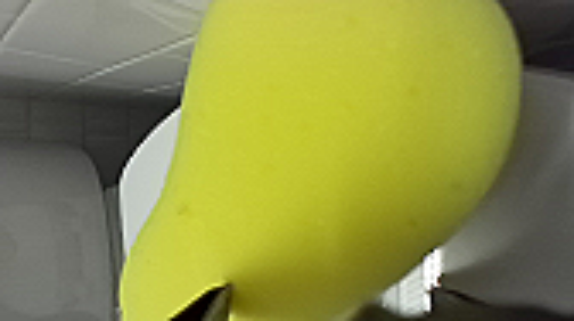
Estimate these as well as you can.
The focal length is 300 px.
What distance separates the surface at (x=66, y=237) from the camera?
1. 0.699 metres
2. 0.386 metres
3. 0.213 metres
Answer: 2
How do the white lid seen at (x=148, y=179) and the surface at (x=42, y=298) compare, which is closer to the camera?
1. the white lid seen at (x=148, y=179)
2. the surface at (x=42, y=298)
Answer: 1
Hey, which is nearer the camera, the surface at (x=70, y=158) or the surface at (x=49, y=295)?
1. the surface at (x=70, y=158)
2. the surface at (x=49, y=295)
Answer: 2
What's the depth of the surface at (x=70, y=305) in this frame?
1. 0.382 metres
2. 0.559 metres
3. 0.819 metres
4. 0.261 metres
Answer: 1
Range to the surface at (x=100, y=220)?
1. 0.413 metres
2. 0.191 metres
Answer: 1
